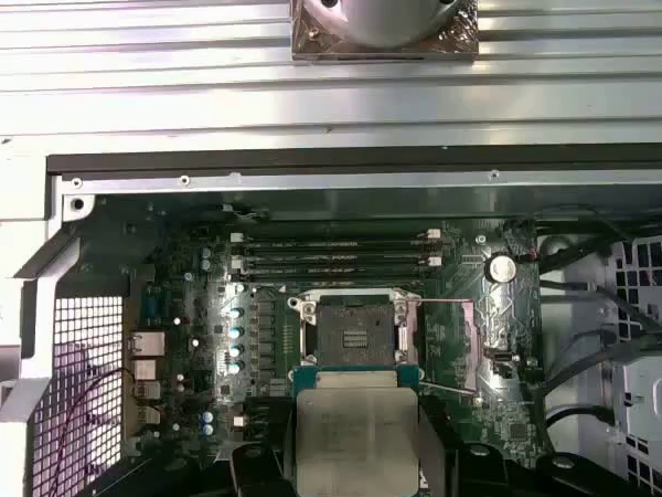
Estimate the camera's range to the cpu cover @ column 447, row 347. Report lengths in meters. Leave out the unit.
0.334
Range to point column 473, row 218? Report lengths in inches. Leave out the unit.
13.5
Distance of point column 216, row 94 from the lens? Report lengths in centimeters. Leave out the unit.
37.9
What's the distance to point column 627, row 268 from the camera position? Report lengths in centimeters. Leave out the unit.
32.7
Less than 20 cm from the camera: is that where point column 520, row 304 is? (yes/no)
no
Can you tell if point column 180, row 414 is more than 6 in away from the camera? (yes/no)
yes
